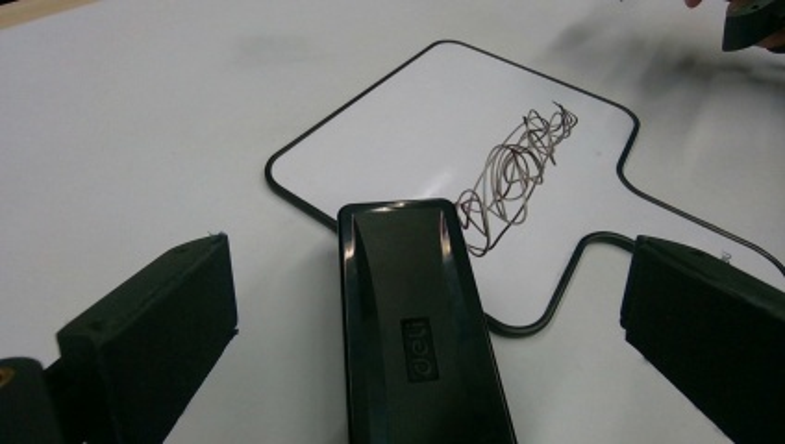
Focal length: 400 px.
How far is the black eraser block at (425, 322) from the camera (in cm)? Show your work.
True size ≈ 4.8 cm
Edges: (345, 327), (484, 320)
Apparent size = √((484 - 345)² + (327 - 320)²) = 139 px
Depth = focal length · true size / apparent size = 400 · 4.8 / 139 = 13.8 cm
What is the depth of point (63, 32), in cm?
29.7
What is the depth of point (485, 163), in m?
0.23
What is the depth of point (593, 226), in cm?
21.0
